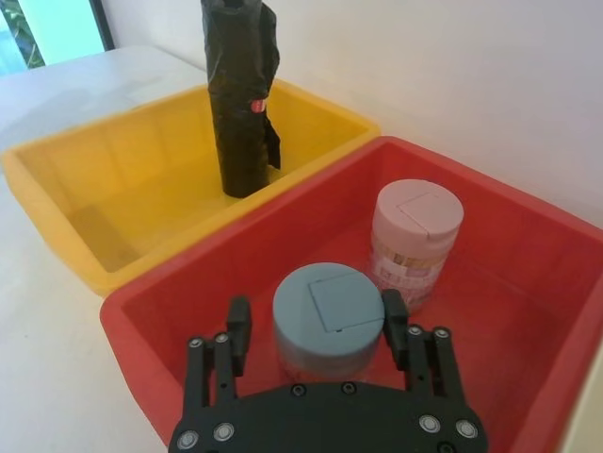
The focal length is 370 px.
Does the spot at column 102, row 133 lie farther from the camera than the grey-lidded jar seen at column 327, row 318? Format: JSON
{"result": true}
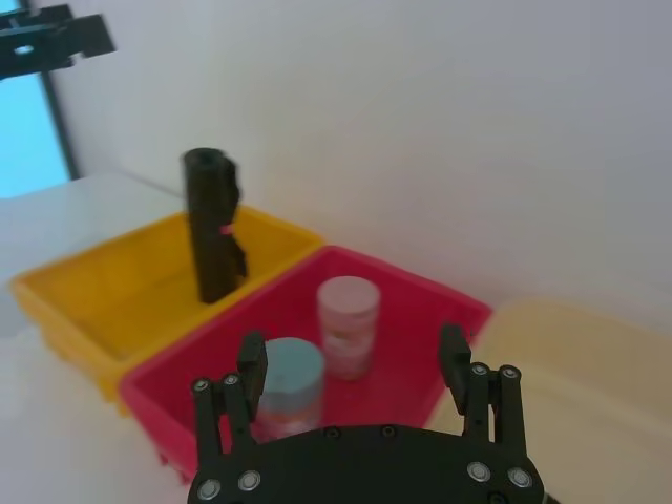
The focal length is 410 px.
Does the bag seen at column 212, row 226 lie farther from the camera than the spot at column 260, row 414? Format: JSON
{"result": true}
